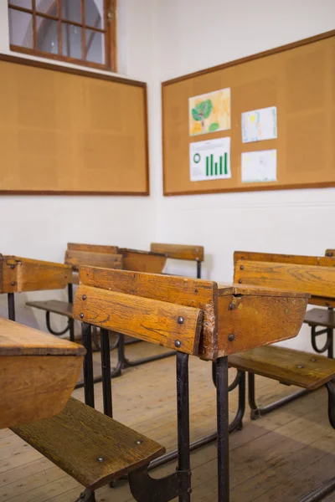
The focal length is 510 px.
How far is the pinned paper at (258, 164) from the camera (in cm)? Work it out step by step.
Opposite edges: (240, 166), (276, 166)
Physical size: about 26.4 cm
Size in the image = 276 - 240 = 36 px
Depth = focal length * physical size / size in the image = 510 * 26.4 / 36 = 374.0 cm
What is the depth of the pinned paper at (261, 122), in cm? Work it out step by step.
Opposite edges: (259, 108), (259, 141)
Physical size: about 23.6 cm
Size in the image = 141 - 108 = 33 px
Depth = focal length * physical size / size in the image = 510 * 23.6 / 33 = 364.7 cm
